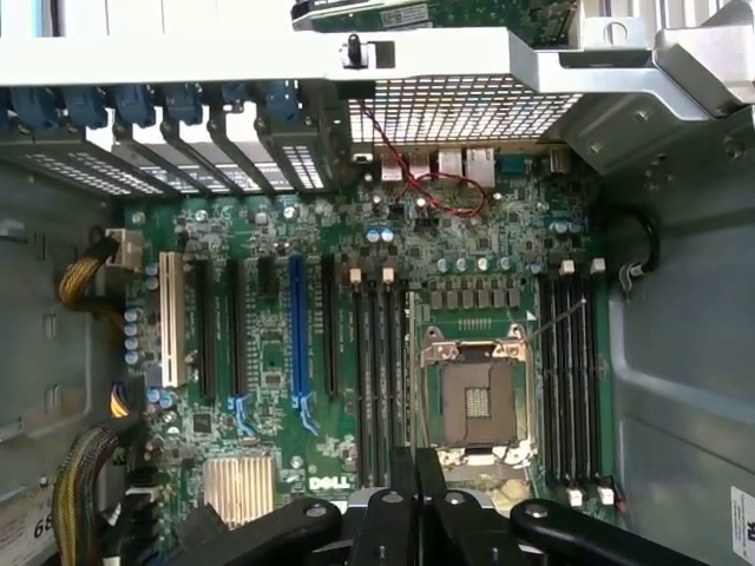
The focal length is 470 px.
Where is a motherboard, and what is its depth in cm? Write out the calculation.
Location: (313, 333)
Endpoints: (128, 364), (607, 330)
Size in the image = √((607 - 128)² + (364 - 330)²) = 480 px
Actual size ≈ 31.5 cm
Depth = focal length × actual size / size in the image = 470 × 31.5 / 480 = 30.8 cm
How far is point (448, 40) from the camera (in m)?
0.160
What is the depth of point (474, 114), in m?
0.235
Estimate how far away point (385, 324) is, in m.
0.307
